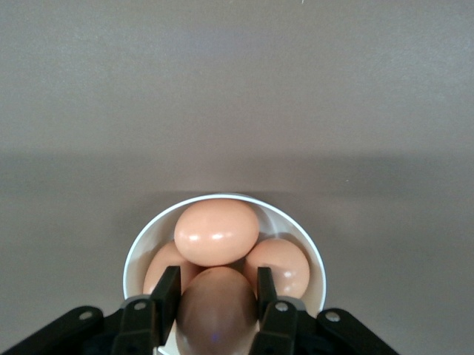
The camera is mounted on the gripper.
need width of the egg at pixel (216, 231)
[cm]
4.9cm
